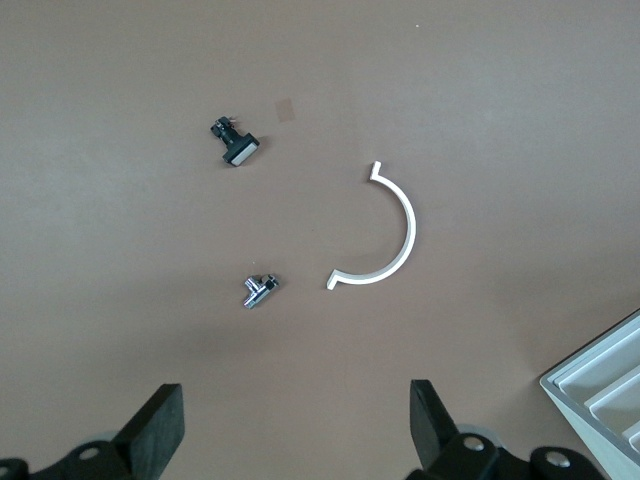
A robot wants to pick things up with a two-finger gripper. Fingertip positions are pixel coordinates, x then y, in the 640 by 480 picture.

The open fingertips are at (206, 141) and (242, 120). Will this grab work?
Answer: Yes

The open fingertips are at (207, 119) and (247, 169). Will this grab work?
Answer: Yes

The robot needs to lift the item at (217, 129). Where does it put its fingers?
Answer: [[217, 159], [262, 133]]

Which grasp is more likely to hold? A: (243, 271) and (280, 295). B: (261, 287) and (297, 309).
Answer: A

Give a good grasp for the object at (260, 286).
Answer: [[244, 272], [270, 300]]

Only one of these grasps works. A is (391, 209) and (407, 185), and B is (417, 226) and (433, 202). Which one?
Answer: A

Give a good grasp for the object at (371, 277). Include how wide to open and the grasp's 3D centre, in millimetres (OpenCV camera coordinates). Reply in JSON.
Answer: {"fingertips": [[395, 242], [415, 250]], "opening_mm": 32, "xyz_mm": [121, 3, 567]}

